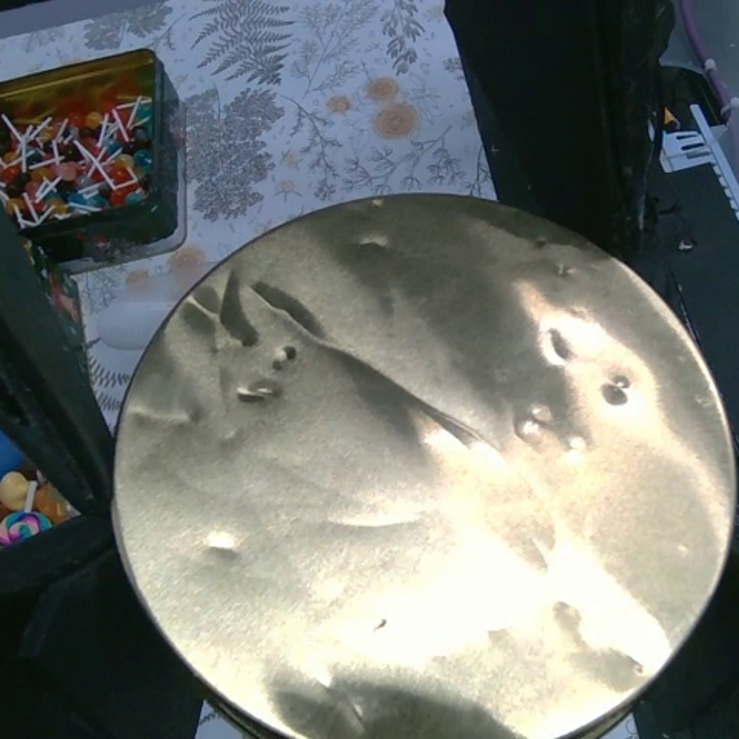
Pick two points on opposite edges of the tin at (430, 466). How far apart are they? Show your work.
Physical size ≈ 8.0 cm
Edge pixels: (114, 466), (735, 466)
Size in the image = 735 - 114 = 621 px
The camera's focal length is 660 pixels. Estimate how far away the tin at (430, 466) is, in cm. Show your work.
Depth = focal length · physical size / size in the image = 660 · 8.0 / 621 = 8.5 cm
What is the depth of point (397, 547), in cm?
7.9
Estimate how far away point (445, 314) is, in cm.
9.5
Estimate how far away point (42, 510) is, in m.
0.377
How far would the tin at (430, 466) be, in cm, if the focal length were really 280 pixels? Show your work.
Depth = focal length · physical size / size in the image = 280 · 8.0 / 621 = 3.6 cm
